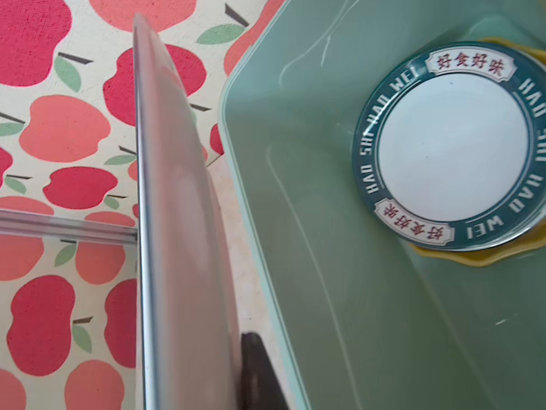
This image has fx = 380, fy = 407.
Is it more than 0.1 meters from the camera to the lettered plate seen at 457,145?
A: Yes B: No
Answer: A
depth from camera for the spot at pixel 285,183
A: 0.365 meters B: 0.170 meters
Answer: A
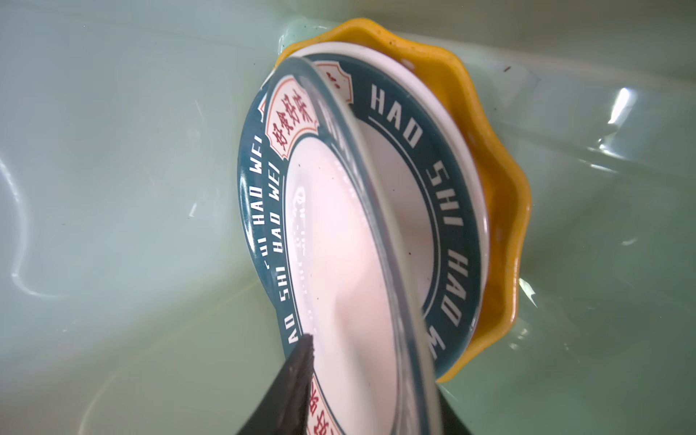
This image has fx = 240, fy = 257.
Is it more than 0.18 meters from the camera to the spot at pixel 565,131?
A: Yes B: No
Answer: B
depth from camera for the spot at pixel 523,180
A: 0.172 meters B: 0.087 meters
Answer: B
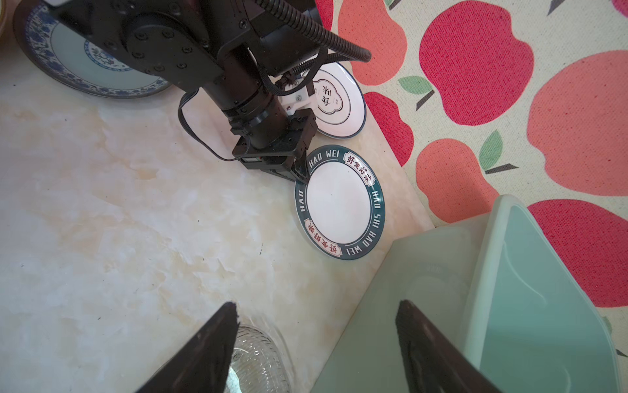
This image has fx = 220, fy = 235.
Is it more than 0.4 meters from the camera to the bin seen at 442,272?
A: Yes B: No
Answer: B
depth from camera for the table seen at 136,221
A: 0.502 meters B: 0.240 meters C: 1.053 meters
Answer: B
